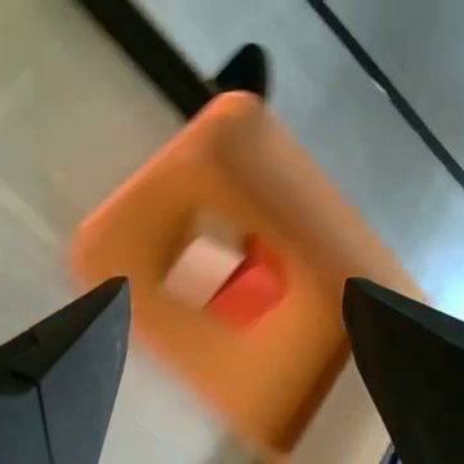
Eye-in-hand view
Which way — right or left — should the gripper move to back off from the red block located at column 244, row 289? Return JSON. Answer: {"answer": "left"}
Please state how far the orange bin located at column 217, row 364 has to travel left/right, up/down and forward/back, in directions relative to the camera, to get to the red block located at column 244, row 289. Measure in centimeters. Count right and up and forward as positive. Return JSON. Answer: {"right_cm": 1.6, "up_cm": 4.6, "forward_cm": -0.3}
